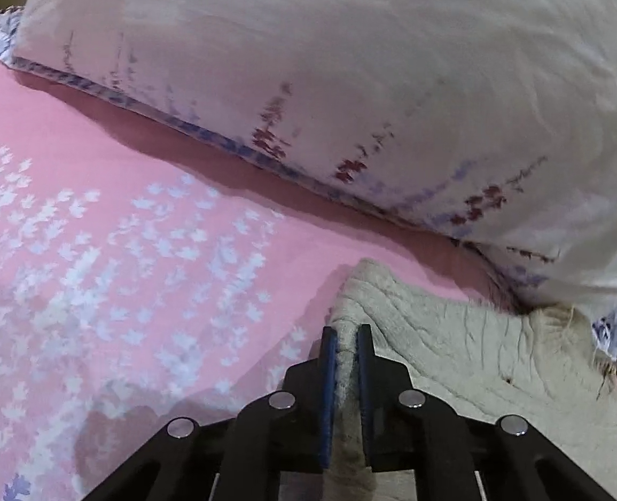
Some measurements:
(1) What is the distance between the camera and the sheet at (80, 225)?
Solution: 110 millimetres
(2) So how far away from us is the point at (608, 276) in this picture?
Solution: 149 millimetres
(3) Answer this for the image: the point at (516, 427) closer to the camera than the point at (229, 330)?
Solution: yes
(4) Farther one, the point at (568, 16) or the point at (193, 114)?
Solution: the point at (193, 114)
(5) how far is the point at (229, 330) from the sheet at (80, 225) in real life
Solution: 75 millimetres
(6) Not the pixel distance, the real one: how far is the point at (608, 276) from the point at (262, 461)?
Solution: 225 millimetres
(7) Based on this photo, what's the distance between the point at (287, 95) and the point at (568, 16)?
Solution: 107 millimetres
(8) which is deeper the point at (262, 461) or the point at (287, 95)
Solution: the point at (287, 95)
